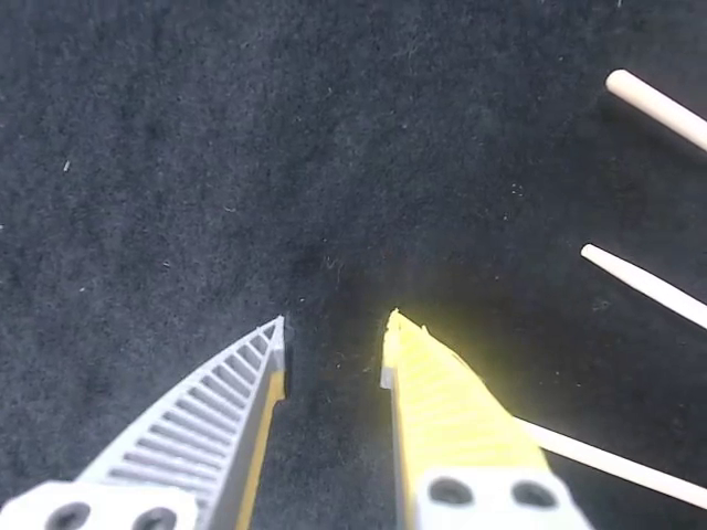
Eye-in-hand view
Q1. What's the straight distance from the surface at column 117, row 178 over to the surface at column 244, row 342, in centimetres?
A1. 6.8

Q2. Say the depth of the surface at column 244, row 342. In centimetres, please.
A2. 11.9

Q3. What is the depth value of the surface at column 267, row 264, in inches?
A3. 5.9

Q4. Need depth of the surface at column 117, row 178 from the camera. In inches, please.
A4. 5.8

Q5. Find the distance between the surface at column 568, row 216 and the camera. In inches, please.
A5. 5.9

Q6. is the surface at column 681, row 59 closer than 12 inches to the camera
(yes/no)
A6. yes

